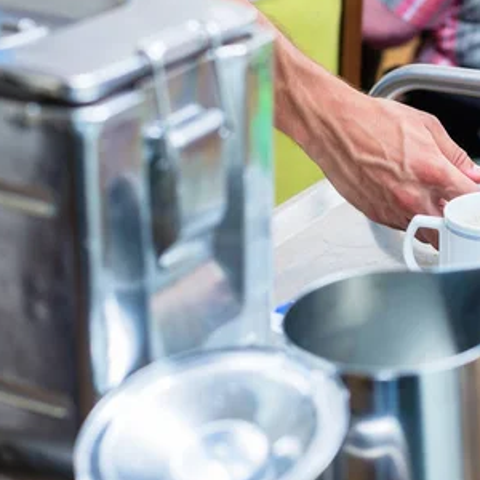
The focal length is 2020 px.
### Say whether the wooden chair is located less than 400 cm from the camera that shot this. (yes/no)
Yes.

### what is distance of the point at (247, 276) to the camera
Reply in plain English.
The depth is 115.8 cm.

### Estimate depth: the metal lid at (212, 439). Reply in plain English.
The depth is 101.7 cm.

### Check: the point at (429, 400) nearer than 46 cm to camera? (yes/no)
No.

